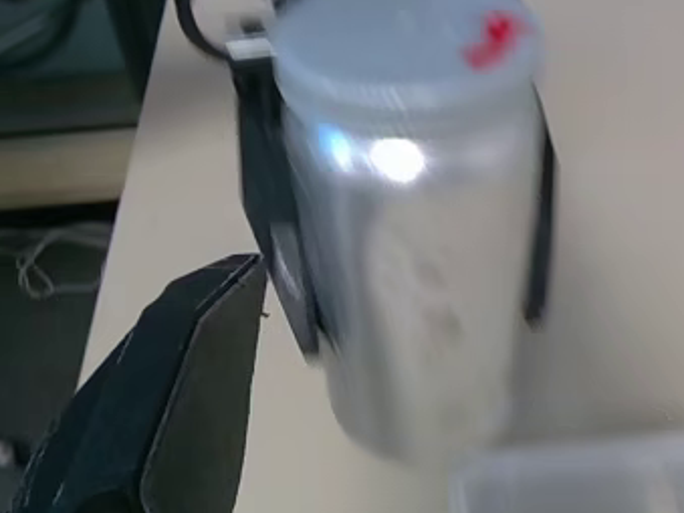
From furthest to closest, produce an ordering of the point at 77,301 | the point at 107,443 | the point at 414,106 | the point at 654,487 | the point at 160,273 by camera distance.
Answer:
the point at 77,301 > the point at 160,273 > the point at 654,487 > the point at 414,106 > the point at 107,443

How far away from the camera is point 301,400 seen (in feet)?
1.135

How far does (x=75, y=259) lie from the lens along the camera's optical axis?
1.320 m

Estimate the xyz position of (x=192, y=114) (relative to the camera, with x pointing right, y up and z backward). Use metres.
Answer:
(-0.090, 0.087, -0.499)

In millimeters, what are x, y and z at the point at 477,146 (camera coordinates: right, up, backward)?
(24, 20, -140)

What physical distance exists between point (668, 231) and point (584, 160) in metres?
0.070

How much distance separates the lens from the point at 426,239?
15.6 centimetres

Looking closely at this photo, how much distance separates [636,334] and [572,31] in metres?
0.280

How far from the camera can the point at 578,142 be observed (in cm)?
46.0

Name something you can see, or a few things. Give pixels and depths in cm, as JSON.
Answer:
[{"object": "box", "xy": [622, 511], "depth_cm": 29.8}]

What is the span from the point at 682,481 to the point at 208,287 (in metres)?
0.255

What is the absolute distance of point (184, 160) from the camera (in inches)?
18.42

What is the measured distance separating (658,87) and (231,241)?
290 mm

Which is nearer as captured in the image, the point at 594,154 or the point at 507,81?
the point at 507,81

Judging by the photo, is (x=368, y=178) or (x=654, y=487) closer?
(x=368, y=178)

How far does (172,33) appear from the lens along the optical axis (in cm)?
57.1

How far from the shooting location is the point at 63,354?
1191 mm

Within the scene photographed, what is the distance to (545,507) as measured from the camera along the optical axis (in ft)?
0.989
